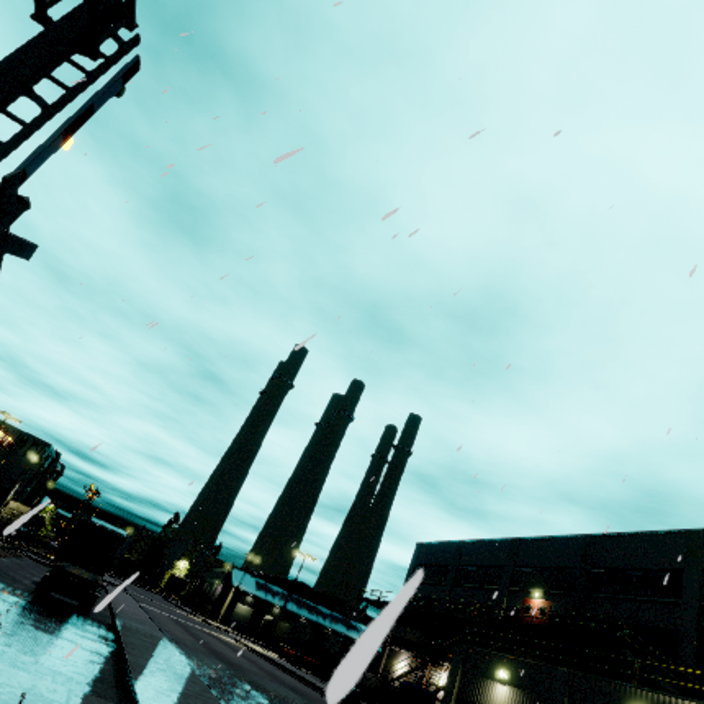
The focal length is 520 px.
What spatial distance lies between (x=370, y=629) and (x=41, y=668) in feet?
50.5

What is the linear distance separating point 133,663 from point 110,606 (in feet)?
66.6

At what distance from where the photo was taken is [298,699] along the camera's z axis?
25.0m

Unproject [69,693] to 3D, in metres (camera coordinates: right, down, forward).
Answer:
(-4.51, 5.60, 9.05)

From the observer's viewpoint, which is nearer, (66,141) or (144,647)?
(66,141)

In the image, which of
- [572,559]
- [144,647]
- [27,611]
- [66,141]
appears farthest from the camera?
[572,559]

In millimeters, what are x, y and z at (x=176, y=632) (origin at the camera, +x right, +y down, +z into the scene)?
(-11010, 18239, 35114)

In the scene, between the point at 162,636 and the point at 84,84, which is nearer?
the point at 84,84

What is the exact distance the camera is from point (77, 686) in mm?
12041

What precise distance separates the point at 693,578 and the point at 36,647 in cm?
3031

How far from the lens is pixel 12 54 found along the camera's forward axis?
7798mm

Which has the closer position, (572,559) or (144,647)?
(144,647)

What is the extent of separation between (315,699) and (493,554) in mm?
21365

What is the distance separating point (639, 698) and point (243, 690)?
1521 centimetres

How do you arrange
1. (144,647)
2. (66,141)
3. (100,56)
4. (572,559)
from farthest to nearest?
(572,559) → (144,647) → (100,56) → (66,141)

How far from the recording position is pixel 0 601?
19577 millimetres

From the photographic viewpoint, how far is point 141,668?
14189 mm

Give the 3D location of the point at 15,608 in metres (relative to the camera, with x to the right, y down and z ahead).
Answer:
(-11.52, 9.00, 19.59)

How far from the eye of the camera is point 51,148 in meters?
6.88

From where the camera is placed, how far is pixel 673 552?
2912cm

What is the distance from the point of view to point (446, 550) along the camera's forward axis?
50960 mm

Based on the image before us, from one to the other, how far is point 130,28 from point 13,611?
61.4 ft

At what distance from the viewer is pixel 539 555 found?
1536 inches
